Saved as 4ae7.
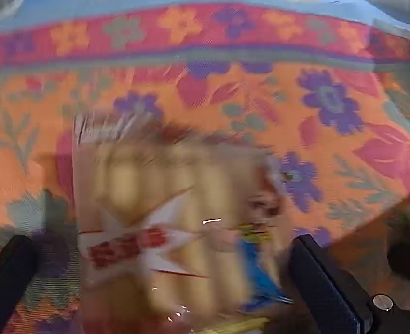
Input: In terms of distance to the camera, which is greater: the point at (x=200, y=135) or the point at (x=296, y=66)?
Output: the point at (x=296, y=66)
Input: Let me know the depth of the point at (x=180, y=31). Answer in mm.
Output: 183mm
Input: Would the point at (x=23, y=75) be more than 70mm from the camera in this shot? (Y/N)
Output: Y
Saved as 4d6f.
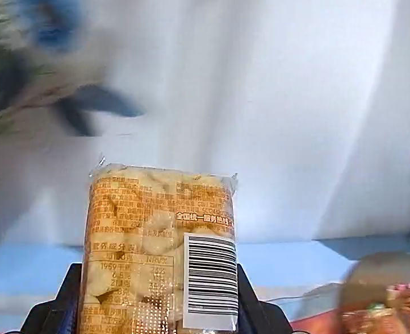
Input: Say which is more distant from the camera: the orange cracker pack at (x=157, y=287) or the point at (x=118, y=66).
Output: the point at (x=118, y=66)
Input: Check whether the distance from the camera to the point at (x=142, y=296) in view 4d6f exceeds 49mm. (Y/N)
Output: Y
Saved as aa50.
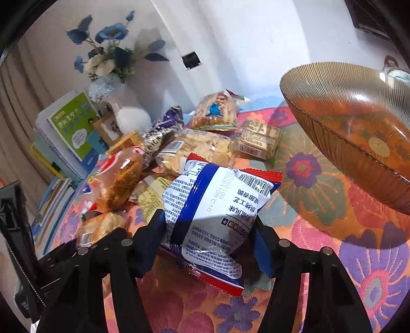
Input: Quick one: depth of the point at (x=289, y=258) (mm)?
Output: 59mm
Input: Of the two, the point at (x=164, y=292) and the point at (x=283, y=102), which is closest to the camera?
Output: the point at (x=164, y=292)
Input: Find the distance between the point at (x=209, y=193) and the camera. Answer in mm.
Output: 99mm
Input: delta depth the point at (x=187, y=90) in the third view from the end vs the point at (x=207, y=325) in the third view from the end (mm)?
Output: 76mm
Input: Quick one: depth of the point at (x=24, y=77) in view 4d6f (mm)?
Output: 240mm
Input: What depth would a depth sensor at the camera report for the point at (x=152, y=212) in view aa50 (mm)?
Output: 147mm
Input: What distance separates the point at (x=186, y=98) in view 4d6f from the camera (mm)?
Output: 352mm
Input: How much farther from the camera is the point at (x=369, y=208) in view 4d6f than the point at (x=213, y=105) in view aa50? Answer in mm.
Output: 313mm
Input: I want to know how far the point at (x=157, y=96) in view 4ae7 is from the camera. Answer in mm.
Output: 156mm
